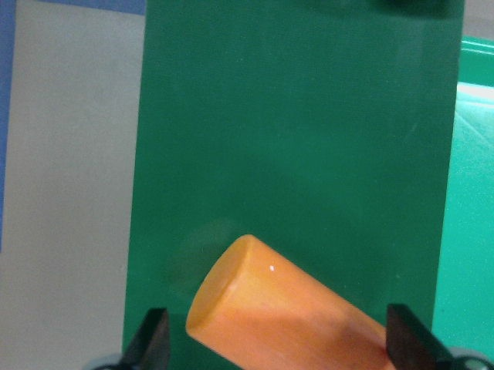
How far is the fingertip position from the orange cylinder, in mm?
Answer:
~32 mm
